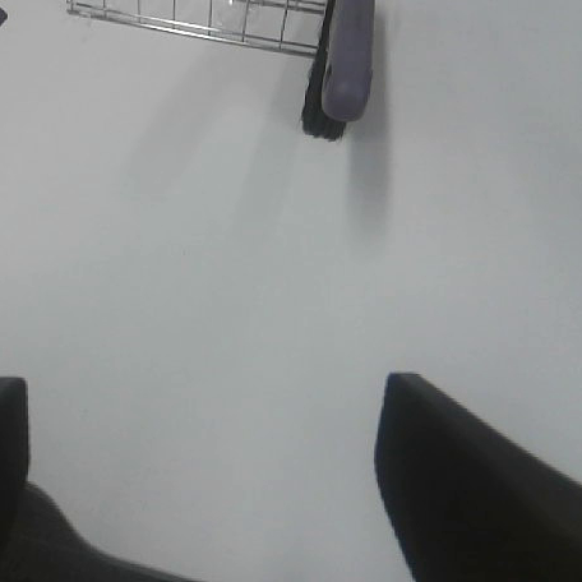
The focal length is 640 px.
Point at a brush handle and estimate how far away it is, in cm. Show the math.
Location: (347, 78)
Endpoints: (329, 41), (371, 46)
Size in the image = sqrt((371 - 329)^2 + (46 - 41)^2) = 42 px
Real size ≈ 2.8 cm
Depth = focal length * real size / size in the image = 640 * 2.8 / 42 = 42.7 cm
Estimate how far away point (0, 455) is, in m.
0.10
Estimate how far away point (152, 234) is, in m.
0.48
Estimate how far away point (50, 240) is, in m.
0.47
